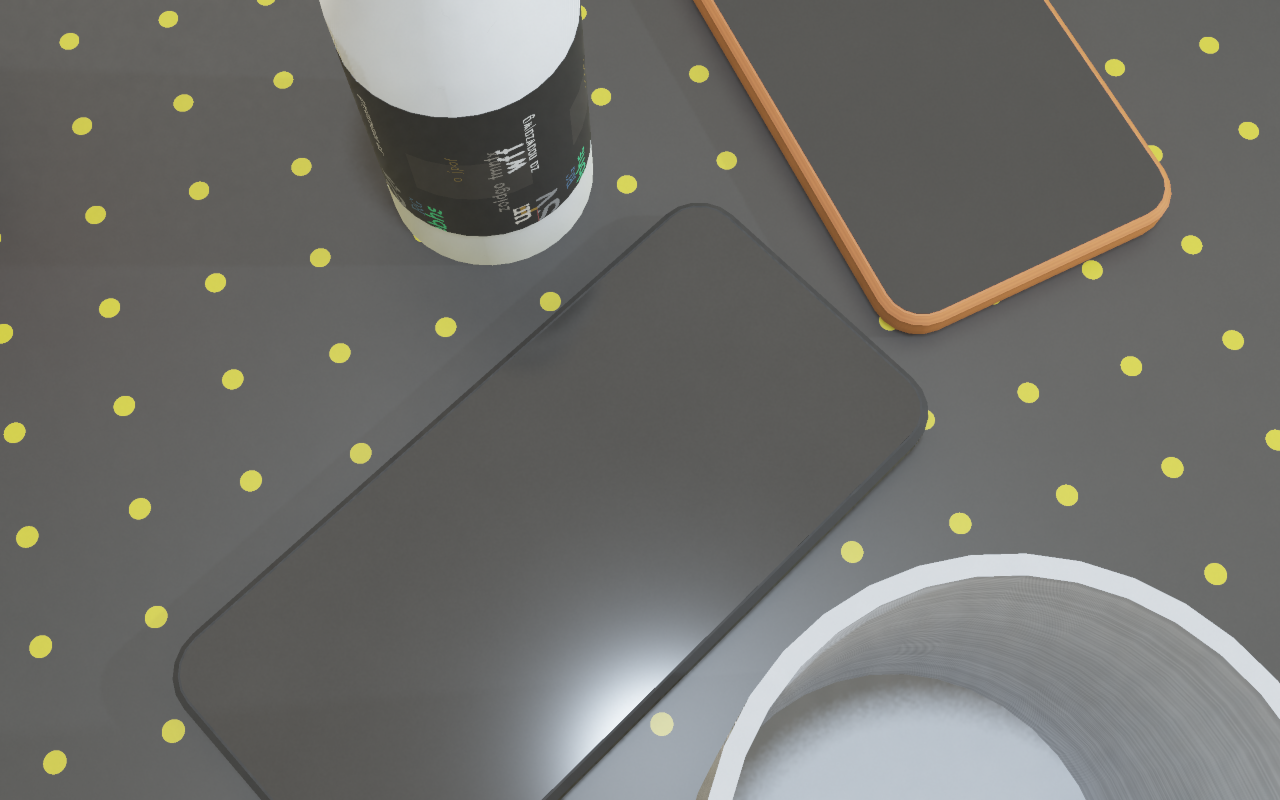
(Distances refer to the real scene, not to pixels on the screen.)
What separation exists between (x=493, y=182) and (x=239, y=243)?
73 millimetres

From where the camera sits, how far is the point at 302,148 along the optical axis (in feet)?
1.056

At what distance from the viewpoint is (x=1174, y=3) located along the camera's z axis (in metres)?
0.333

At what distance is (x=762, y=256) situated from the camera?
303 mm

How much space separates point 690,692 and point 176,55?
192mm

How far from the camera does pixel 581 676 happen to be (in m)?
0.274

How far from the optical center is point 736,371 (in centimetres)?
29.5

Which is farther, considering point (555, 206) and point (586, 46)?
point (586, 46)

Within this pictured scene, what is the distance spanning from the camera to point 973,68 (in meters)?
0.318

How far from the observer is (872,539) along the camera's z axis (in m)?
0.291

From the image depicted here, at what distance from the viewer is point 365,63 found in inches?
9.55

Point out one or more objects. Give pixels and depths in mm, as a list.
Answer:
- phone (558,535): 283 mm

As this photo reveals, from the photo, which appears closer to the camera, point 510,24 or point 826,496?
point 510,24

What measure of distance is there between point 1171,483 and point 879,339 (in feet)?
0.225

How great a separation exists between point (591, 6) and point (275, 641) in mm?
166

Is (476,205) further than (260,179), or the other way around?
(260,179)

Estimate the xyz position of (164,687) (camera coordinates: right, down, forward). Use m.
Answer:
(-0.097, 0.058, 0.282)

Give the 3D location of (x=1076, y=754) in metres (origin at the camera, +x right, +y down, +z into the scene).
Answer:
(0.082, 0.067, 0.262)
